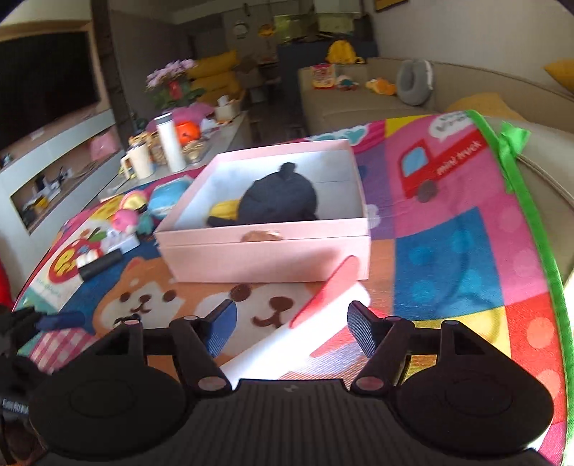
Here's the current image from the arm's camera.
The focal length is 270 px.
The white bottle @ [170, 142] has a depth from the camera of 0.826 metres.
The estimated distance from the white bottle @ [170, 142] to the plush @ [280, 195] is 0.763 metres.
The plush @ [280, 195] is at a depth of 0.258 metres.
The estimated depth of the surface at [287, 92] from the camera is 2.290 metres.
From the look of it, the surface at [483, 206] is 0.193 metres from the camera.
Out of the surface at [132, 195] and the surface at [207, 39], the one further from the camera is the surface at [207, 39].
Looking through the camera, the surface at [109, 401] is about 0.041 metres away.
